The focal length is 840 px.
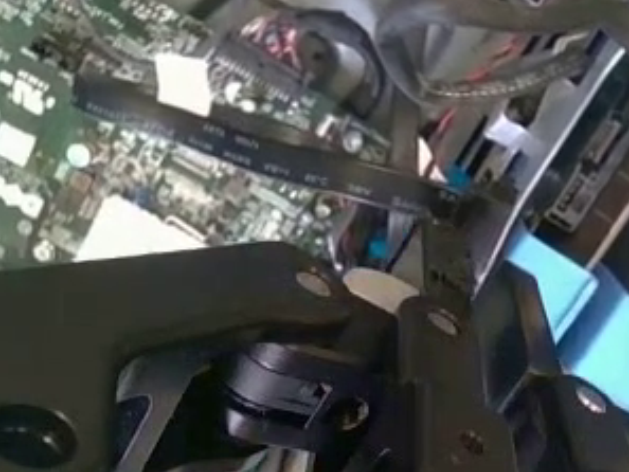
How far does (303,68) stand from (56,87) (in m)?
0.09

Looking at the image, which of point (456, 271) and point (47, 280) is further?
point (456, 271)

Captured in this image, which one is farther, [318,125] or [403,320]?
[318,125]

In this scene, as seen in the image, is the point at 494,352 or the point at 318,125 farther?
the point at 318,125

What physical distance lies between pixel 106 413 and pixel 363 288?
56 millimetres

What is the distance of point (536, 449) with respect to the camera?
11.3 cm

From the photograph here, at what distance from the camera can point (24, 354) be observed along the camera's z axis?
81 mm

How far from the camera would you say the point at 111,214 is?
0.33 meters

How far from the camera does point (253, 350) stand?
0.10 meters

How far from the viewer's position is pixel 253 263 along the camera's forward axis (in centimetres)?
11.2

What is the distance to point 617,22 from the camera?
0.558 feet

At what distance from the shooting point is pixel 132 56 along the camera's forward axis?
12.62 inches

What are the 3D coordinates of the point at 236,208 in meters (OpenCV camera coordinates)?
(-0.029, -0.010, 0.332)

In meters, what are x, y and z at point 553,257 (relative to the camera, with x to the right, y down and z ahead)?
(0.055, 0.005, 0.189)

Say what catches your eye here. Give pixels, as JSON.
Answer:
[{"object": "flat black disk wire", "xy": [248, 142]}]

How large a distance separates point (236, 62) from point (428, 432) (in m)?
0.24

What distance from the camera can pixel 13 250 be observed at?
1.127 ft

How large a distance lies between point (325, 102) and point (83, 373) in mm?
248
